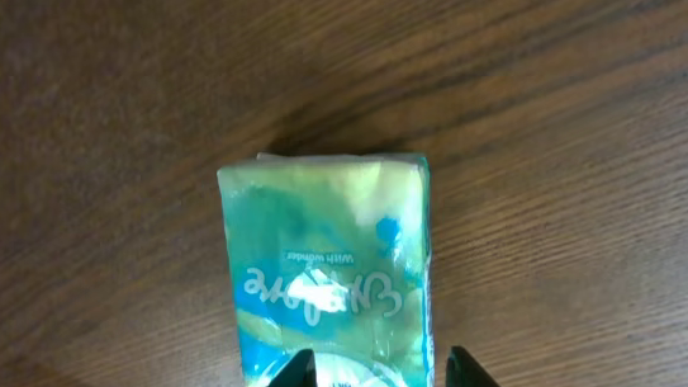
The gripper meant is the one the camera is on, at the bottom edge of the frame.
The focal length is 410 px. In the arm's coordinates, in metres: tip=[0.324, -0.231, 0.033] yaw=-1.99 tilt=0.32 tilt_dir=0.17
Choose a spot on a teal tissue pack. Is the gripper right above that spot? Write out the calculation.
Teal tissue pack: pixel (326, 215)
Spot straight below the gripper: (388, 349)
Error right in the image ≈ -0.015 m
Error up in the image ≈ 0.035 m
Image right, in the arm's axes = (cos(yaw), sin(yaw)) = (cos(-1.99), sin(-1.99)) = (-0.407, -0.913)
Image up, in the arm's axes = (-sin(yaw), cos(yaw)) = (0.913, -0.407)
Move = error right × image right + error up × image up = -0.015 × (-0.407, -0.913) + 0.035 × (0.913, -0.407) = (0.038, -0.001) m
Goal = tip + move = (0.324, -0.231) + (0.038, -0.001) = (0.362, -0.232) m
Distance to move = √(0.038² + (-0.001)²) = 0.038 m
Lined up (within 0.02 m)? 0.038 ≥ 0.02, so no
